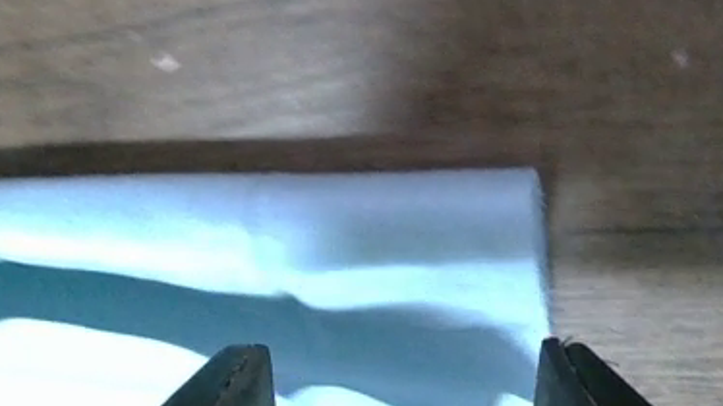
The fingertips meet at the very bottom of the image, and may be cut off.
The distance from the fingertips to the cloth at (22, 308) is 0.08m.
